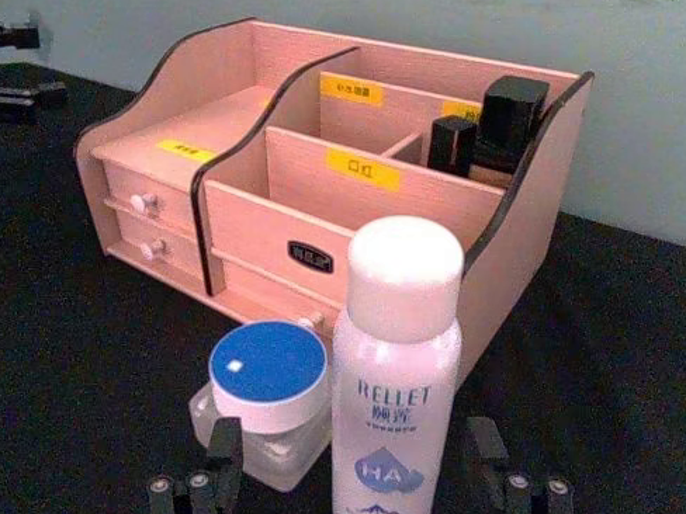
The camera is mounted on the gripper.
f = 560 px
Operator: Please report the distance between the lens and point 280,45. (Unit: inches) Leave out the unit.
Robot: 17.9
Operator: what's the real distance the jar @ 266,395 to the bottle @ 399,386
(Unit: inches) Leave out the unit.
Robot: 3.2
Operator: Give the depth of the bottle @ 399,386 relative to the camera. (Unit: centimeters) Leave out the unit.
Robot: 17.5
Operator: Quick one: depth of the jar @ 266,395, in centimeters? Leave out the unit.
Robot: 23.4
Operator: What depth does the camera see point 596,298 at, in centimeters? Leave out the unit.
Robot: 37.7
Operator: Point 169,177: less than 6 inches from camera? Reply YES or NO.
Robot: NO.
